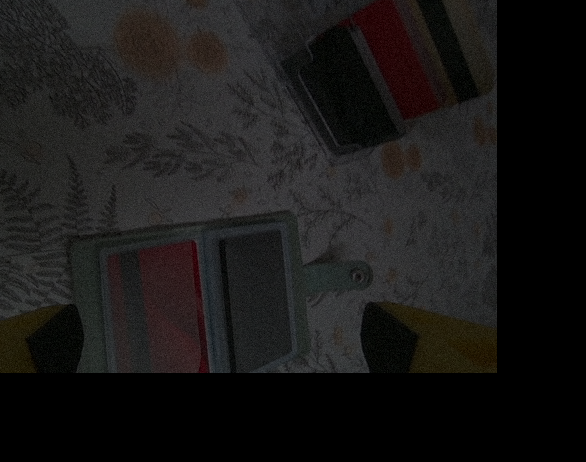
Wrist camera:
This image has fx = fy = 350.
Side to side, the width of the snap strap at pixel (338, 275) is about 2.1 cm.
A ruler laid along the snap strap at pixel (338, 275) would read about 4.9 cm.
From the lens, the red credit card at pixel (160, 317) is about 19.2 cm away.
